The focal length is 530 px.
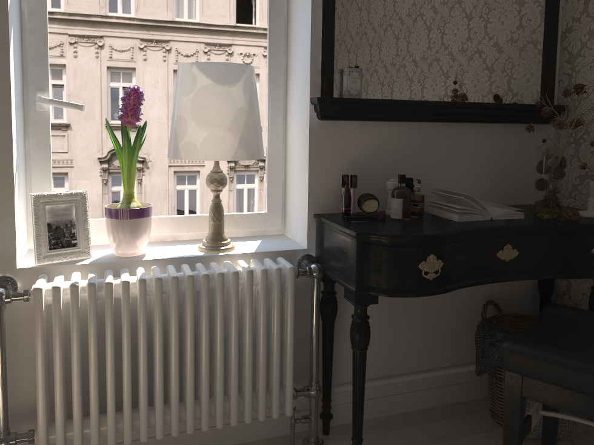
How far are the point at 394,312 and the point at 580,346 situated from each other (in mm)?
777

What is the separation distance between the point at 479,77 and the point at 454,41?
0.59 ft

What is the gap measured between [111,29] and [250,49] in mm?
507

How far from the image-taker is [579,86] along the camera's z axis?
6.01 feet

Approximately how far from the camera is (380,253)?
1.64 metres

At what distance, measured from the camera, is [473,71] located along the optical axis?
2.07m

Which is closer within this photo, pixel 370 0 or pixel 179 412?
pixel 179 412

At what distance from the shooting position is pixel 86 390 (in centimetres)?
180

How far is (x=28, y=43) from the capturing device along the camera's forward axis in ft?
5.76

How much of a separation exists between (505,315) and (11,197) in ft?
6.30

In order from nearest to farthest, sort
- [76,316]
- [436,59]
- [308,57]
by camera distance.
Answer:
[76,316]
[308,57]
[436,59]

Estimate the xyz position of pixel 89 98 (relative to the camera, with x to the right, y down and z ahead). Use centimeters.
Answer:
(-74, -44, 186)

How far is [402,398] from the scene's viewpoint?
7.25ft

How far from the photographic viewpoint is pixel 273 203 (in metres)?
2.15

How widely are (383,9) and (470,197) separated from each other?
75cm

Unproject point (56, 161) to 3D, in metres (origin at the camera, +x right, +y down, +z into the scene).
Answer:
(-0.85, -0.21, 1.87)

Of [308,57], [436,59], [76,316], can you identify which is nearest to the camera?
[76,316]

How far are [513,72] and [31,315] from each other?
1977mm

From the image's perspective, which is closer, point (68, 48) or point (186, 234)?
point (68, 48)

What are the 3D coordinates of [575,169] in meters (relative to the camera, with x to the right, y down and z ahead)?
(1.14, -0.22, 2.18)

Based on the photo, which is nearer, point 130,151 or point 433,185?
point 130,151

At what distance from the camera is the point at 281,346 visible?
1.91 meters

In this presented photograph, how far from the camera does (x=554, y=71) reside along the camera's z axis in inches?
86.0
